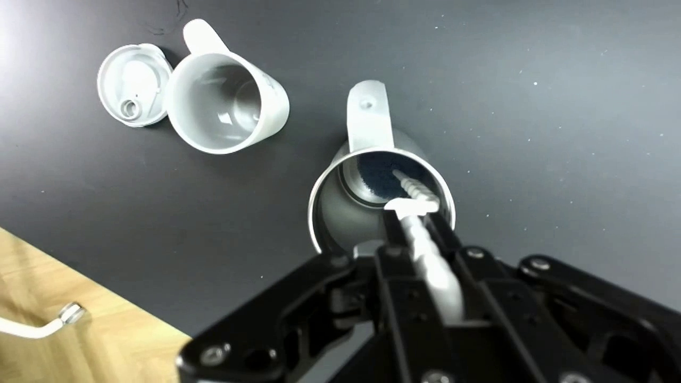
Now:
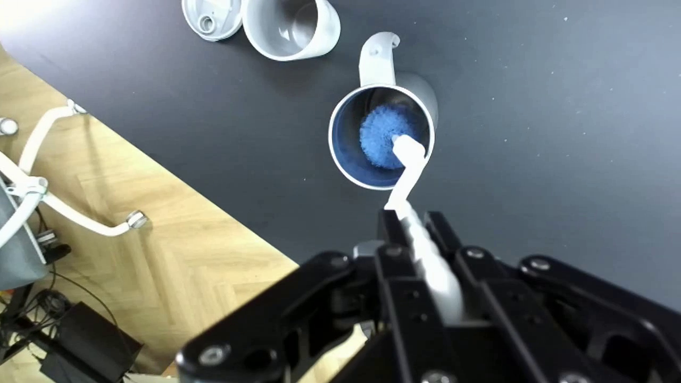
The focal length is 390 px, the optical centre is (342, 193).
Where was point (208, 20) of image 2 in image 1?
[131, 104]
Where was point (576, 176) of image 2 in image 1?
[569, 249]
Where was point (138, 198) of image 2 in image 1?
[72, 287]
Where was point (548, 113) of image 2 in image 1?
[530, 183]
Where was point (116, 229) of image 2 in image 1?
[47, 327]
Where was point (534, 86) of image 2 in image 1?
[512, 155]
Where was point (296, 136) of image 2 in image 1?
[248, 229]
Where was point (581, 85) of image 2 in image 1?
[561, 152]
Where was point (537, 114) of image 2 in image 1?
[518, 185]
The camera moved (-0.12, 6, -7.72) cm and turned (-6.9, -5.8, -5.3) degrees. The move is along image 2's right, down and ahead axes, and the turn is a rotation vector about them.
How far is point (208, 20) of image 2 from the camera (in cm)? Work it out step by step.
In image 1: (131, 104)
Lens distortion: small
With the camera's turn undone = (131, 104) rotated by (6.9, 5.8, 5.3) degrees = (184, 41)
Disparity in x = 184 - 208 = -24 px
Pixels from centre = 184 - 342 = -158 px
Depth = (focal length * move right - pixels from centre * move ahead) / disparity = (390 * (-0.12) - (-158) * (-7.72)) / (-24) = (-46.8 - 1219.76) / (-24) = -1266.56 / (-24) = 52.8 cm
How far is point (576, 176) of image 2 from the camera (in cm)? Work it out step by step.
In image 1: (569, 249)
Lens distortion: small
With the camera's turn undone = (569, 249) rotated by (6.9, 5.8, 5.3) degrees = (617, 227)
Disparity in y = 227 - 176 = 51 px
Pixels from centre = 227 - 193 = 34 px
Depth = (focal length * move down - pixels from centre * move ahead) / disparity = (390 * 6 - 34 * (-7.72)) / 51 = (2340 - (-262.48)) / 51 = 2602.48 / 51 = 51.0 cm
